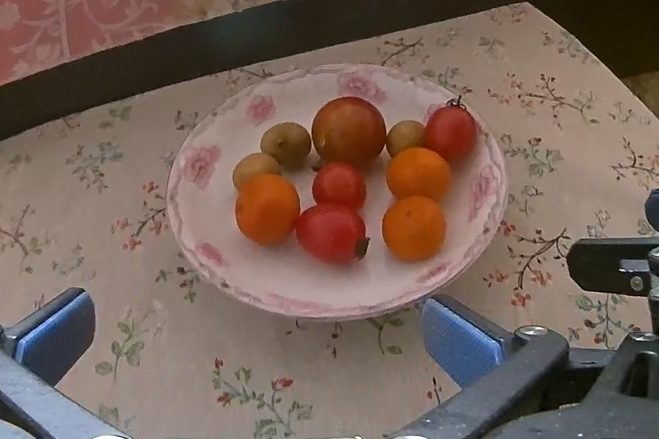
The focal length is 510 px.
Before I pick it up, is the small orange at (269,204) wider than 5.3cm?
Options: No | Yes
No
Can I get the width of the tomato at (329,229)?
Options: 2.1cm | 3.4cm
3.4cm
Which is at a greater distance from the camera, the cloth at (3,225) or the small orange at (269,204)?
Options: the small orange | the cloth
the cloth
In this picture, how far from the camera is the tomato at (329,229)?
Options: 24.5cm | 13.8cm
24.5cm
